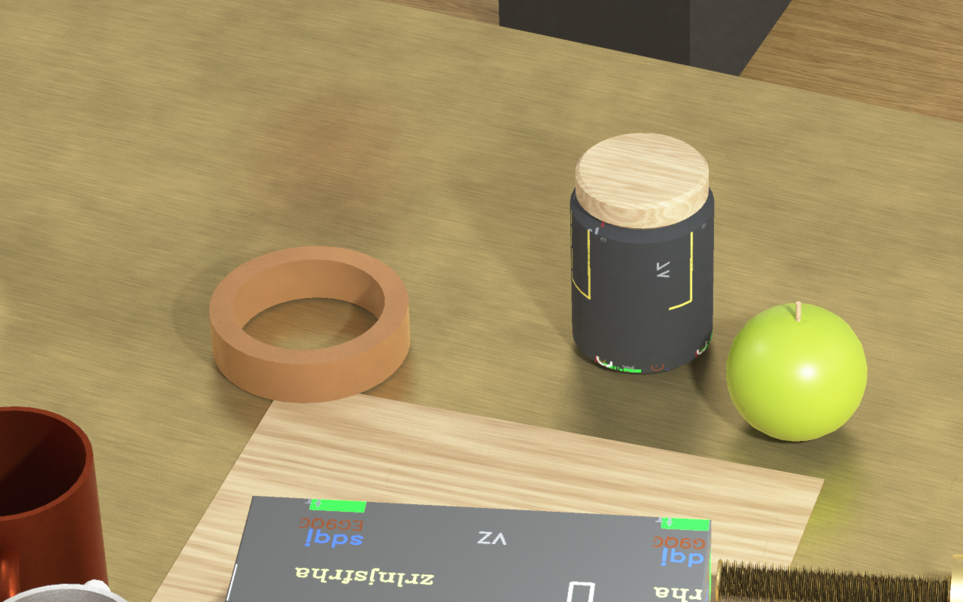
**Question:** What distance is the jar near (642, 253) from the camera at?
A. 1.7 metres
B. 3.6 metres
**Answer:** A

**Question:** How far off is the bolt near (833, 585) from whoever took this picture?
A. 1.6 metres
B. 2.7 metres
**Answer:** A

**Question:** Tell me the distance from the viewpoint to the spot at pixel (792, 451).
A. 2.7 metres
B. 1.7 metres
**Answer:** B

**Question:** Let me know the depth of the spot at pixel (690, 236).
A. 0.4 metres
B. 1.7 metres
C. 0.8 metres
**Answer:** B

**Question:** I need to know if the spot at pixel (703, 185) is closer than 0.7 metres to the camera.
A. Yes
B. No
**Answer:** B

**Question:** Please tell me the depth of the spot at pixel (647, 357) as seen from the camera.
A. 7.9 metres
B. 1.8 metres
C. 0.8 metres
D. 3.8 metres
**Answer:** B

